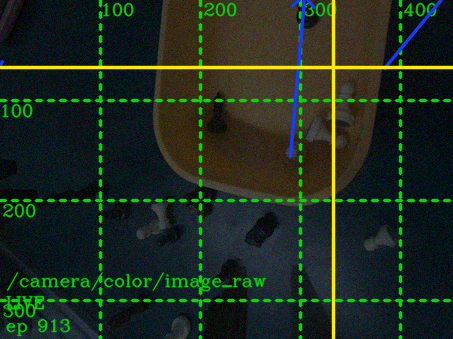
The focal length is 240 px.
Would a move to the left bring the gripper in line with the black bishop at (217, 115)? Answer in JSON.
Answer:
{"result": true}
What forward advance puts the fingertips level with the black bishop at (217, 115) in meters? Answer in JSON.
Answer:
{"result_m": 0.163}
